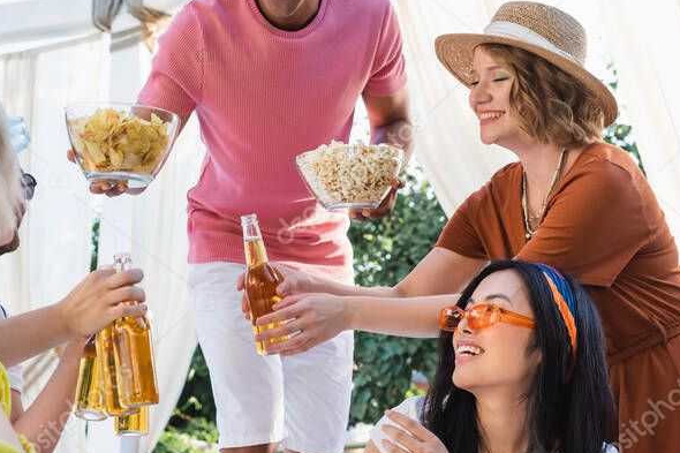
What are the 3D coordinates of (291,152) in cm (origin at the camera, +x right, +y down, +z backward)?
(-13, -19, -285)

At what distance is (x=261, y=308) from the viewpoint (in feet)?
7.82

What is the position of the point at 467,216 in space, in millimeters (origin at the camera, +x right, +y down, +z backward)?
(311, -25, -2747)

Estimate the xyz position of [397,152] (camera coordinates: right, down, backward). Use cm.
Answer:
(13, -17, -257)

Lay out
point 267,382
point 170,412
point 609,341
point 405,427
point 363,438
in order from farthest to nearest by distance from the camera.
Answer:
point 363,438
point 170,412
point 267,382
point 609,341
point 405,427

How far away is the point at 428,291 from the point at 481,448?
2.17ft

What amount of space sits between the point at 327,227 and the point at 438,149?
1.22 m

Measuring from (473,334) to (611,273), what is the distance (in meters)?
0.38

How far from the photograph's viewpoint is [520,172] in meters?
2.64

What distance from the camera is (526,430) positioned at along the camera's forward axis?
2074mm

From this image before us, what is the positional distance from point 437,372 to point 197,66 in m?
1.12

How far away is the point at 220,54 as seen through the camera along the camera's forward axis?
288 centimetres

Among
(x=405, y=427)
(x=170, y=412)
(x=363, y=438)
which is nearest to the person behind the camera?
(x=405, y=427)

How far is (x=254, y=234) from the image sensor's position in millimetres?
2293

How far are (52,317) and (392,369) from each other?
536 centimetres

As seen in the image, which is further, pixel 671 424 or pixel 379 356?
pixel 379 356

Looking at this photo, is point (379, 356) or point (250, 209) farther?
point (379, 356)

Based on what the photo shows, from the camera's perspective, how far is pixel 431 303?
7.77 feet

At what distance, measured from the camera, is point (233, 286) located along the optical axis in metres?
2.80

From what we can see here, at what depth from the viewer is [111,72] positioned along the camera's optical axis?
14.9ft

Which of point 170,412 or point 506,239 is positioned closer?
point 506,239

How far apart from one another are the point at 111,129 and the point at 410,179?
5499 millimetres

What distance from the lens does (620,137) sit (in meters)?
6.98
